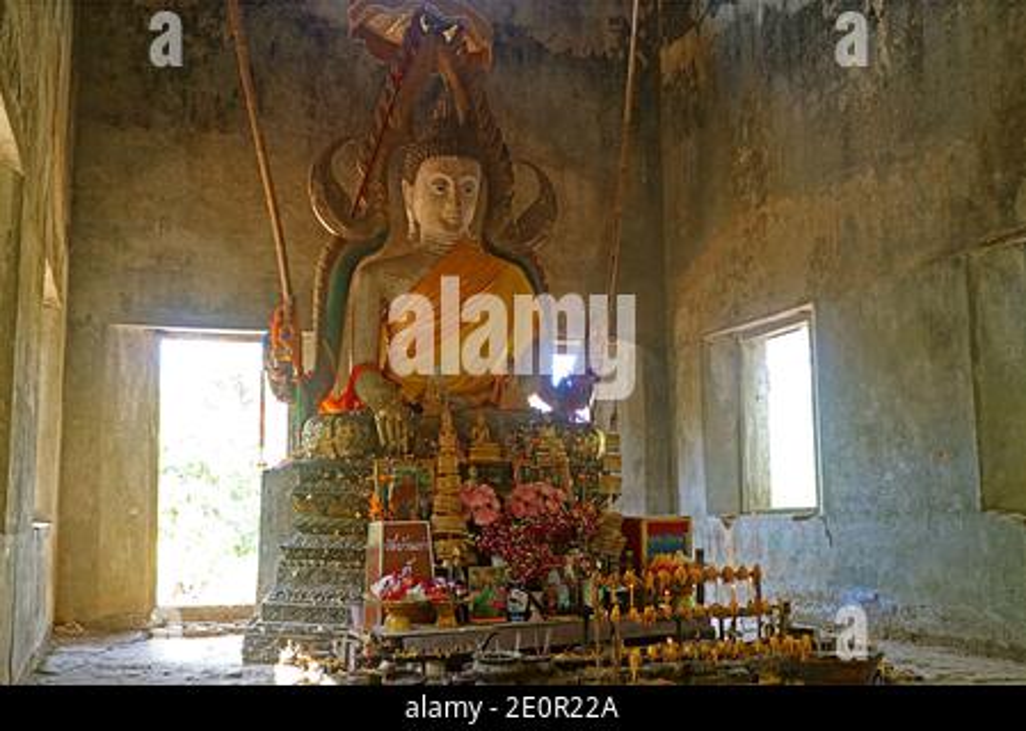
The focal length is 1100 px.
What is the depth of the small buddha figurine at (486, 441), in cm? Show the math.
Edges: (478, 412), (478, 463)
True span ~ 28.0 cm
Span in the image = 463 - 412 = 51 px
Distance from the camera = focal length * true span / span in the image = 1100 * 28.0 / 51 = 603.9 cm
